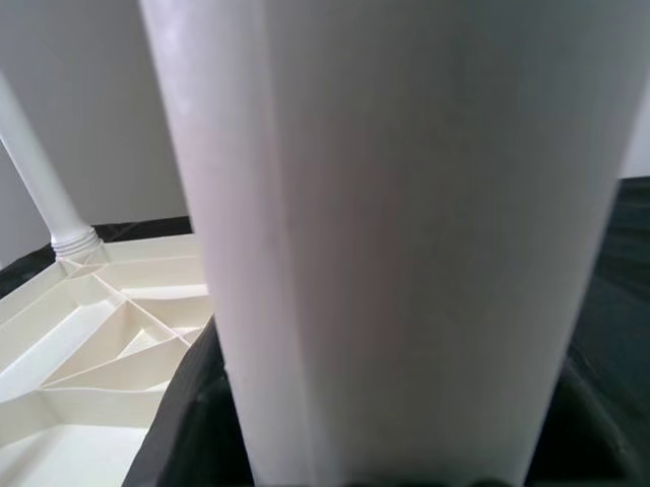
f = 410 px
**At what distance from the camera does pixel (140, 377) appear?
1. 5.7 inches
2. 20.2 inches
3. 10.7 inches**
3

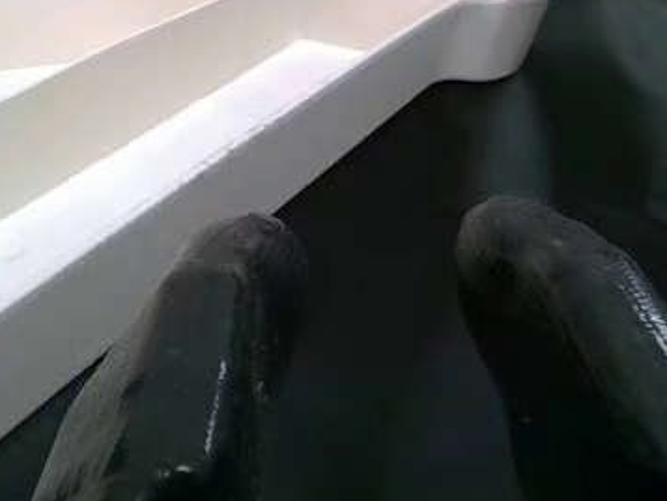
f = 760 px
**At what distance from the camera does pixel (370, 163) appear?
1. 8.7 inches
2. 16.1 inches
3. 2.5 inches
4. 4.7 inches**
1

